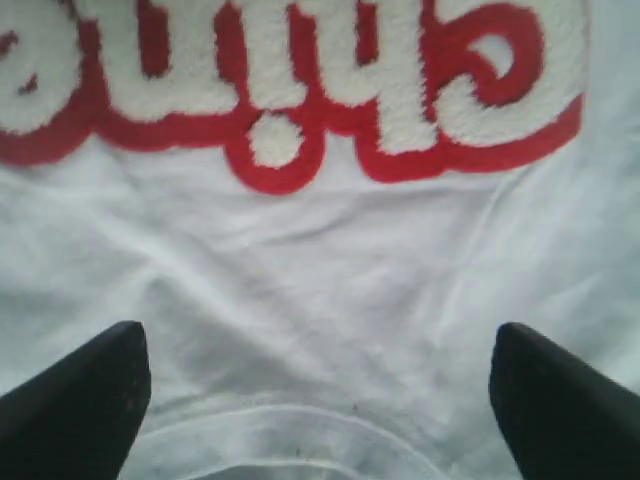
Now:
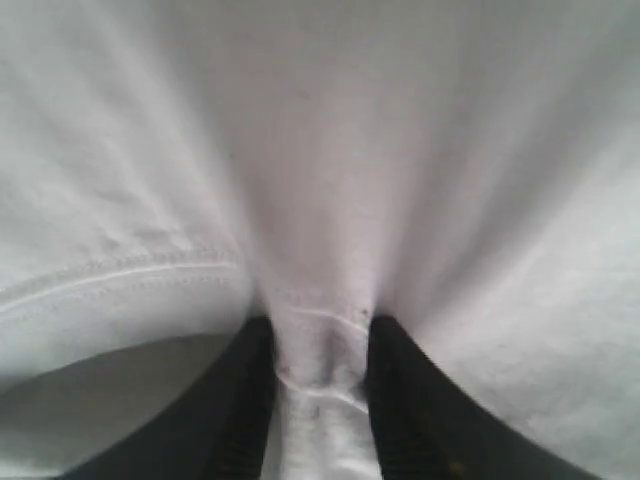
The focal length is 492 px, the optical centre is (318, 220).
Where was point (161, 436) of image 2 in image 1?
on the gripper
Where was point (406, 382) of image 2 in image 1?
on the gripper
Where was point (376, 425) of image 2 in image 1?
on the gripper
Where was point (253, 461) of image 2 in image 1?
on the gripper
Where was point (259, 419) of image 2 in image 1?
on the gripper
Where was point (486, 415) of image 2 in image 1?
on the gripper
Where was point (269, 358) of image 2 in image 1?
on the gripper
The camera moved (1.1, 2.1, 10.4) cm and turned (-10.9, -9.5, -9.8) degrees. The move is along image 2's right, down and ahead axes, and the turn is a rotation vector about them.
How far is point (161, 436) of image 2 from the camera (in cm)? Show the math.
Match in image 1: it moves with the camera, so can't triangulate
Depth ≈ 7.1 cm
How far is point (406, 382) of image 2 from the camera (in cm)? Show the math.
Match in image 1: it moves with the camera, so can't triangulate
Depth ≈ 8.8 cm
